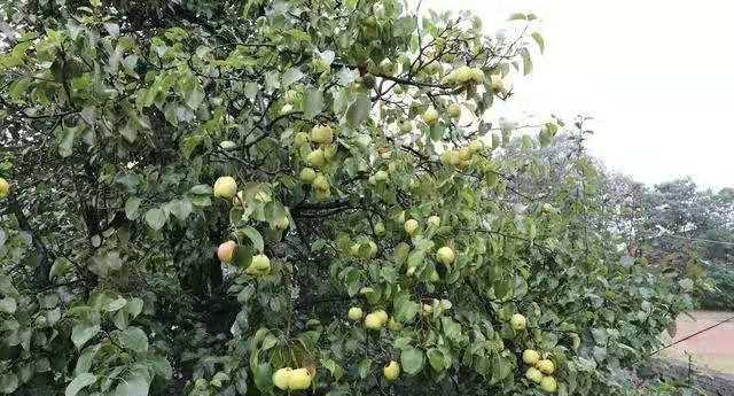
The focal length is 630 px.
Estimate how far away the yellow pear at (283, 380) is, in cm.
134.1
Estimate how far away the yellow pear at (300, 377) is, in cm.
133.6
